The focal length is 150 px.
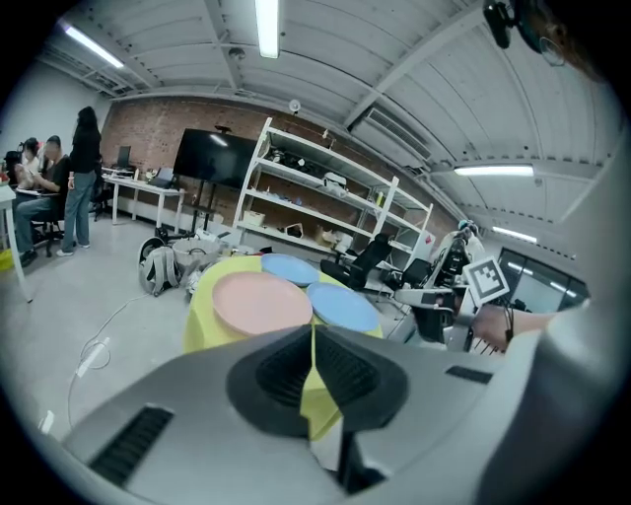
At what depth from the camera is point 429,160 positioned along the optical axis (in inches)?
88.09

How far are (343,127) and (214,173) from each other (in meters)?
2.181

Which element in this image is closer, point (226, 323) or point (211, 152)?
point (226, 323)

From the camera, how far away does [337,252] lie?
2.073m

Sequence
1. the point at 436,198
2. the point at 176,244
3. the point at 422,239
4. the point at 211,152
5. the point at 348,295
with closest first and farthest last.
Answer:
the point at 348,295, the point at 176,244, the point at 211,152, the point at 422,239, the point at 436,198

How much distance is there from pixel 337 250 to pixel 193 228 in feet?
7.455

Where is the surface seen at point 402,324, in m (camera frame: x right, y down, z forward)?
(0.932, 0.751, 1.330)

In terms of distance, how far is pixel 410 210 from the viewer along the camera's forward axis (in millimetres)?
2860

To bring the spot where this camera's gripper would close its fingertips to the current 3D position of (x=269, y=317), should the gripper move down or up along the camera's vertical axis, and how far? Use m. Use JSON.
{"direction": "down", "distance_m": 0.097}

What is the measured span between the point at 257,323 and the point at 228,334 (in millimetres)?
66

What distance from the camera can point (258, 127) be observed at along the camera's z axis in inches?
76.53

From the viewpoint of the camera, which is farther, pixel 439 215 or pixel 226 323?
pixel 439 215

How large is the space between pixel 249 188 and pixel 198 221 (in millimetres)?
1046

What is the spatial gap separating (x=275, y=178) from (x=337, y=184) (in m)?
1.079

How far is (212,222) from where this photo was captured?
7.370 ft

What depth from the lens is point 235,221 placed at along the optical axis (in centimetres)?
175.3

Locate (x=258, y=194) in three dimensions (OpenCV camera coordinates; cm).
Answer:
(-68.6, -72.3, 174.5)

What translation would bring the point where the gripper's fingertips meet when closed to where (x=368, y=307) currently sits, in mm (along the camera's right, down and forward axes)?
(192, 148, 396)

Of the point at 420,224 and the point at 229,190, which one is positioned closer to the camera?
the point at 229,190

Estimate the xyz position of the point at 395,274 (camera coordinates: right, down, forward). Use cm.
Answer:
(160.3, 43.9, 266.3)

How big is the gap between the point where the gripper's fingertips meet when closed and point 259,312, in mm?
268

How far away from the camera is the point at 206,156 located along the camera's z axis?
1.571m

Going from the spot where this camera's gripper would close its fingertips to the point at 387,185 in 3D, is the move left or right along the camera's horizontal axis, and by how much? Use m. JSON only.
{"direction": "right", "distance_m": 1.193}

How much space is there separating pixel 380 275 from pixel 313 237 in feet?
5.607

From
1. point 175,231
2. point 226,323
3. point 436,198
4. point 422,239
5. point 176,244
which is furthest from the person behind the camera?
point 436,198

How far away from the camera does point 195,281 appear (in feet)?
3.327

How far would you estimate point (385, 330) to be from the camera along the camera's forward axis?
165.2 centimetres
